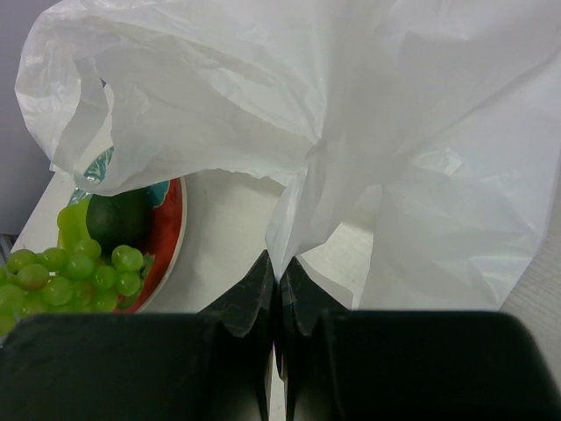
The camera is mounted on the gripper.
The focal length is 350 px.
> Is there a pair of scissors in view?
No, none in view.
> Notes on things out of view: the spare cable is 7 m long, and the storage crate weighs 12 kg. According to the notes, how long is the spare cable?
The spare cable is 7 m long.
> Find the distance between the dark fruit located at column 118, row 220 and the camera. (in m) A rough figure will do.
0.33 m
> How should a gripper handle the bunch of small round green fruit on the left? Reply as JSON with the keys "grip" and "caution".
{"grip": "gentle", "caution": "avoid squashing the fruit or pulling any off the bunch"}
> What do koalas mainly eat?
Koalas mainly eat eucalyptus leaves.
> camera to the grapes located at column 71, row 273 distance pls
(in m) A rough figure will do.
0.25 m
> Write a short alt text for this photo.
Black gripper at a thin white bag
